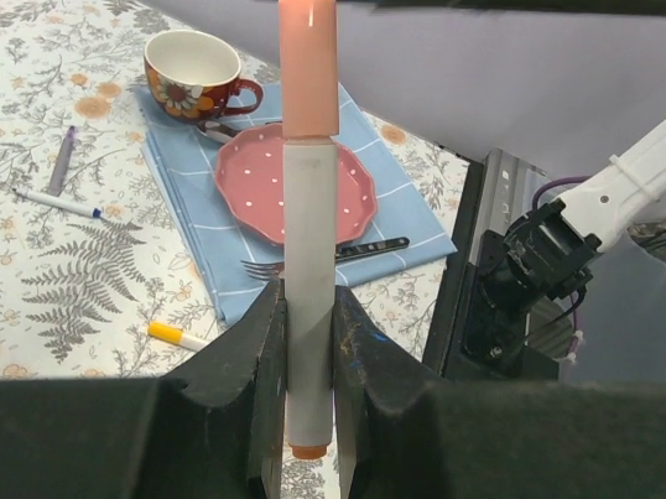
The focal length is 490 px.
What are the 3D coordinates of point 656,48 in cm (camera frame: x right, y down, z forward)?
(40.7, -25.2, 61.2)

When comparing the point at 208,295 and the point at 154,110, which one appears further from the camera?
the point at 154,110

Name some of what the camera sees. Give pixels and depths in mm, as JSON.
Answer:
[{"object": "pink dotted plate", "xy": [350, 190], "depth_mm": 609}, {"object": "blue napkin", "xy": [416, 218], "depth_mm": 615}, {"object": "red flowered cup", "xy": [193, 73], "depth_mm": 599}, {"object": "fork", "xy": [373, 249], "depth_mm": 561}, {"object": "orange-pink pen cap", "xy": [306, 65], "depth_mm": 104}]

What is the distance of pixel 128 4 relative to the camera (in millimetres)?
718

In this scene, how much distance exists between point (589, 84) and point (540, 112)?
0.072 m

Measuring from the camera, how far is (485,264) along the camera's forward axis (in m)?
0.604

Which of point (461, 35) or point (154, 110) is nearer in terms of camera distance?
point (154, 110)

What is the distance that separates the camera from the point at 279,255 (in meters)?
0.524

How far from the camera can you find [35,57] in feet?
1.943

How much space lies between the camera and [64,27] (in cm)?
64.2

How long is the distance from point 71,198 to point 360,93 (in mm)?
467

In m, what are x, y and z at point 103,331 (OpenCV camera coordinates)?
(-0.203, 0.072, 0.421)

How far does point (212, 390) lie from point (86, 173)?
51.8cm

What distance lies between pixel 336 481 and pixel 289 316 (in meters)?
0.339

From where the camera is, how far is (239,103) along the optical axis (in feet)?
2.100

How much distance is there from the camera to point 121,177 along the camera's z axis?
1.719ft

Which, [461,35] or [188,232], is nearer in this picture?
[188,232]

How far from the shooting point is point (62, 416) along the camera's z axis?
1.25 inches
